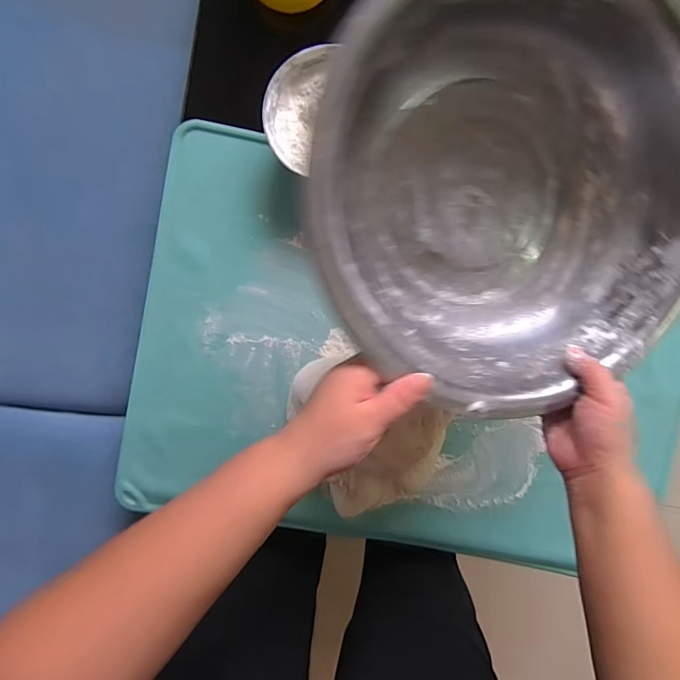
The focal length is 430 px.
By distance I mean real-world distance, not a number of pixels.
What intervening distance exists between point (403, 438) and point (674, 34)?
0.417 meters

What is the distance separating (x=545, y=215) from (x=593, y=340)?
5.17 inches

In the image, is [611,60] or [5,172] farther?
[5,172]

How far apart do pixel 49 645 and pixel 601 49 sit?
552 millimetres

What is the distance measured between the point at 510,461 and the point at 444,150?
40.6cm

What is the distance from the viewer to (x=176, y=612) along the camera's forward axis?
0.283m

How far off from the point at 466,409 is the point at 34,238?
0.621 m

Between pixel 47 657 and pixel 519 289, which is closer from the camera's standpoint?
pixel 47 657

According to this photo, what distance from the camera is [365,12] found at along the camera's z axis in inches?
9.52

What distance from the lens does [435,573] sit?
62.0cm

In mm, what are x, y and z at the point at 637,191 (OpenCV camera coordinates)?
(279, -139, 368)

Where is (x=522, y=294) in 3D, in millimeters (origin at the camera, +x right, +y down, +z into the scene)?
(188, -48, 424)

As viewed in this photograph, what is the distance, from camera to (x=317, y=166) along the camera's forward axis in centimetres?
27.1

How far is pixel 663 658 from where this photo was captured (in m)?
0.284

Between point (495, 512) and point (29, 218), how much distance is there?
738 millimetres

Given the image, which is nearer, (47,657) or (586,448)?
(47,657)

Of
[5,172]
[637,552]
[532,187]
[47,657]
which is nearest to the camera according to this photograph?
[47,657]

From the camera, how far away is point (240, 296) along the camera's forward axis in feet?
1.827

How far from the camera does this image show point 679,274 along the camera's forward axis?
344mm

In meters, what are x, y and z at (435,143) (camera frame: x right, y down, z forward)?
(0.087, -0.177, 0.365)

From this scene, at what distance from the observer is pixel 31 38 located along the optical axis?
0.540m

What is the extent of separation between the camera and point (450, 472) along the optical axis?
575mm

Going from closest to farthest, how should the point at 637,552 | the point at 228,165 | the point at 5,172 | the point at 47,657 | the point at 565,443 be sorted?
the point at 47,657 → the point at 637,552 → the point at 565,443 → the point at 228,165 → the point at 5,172
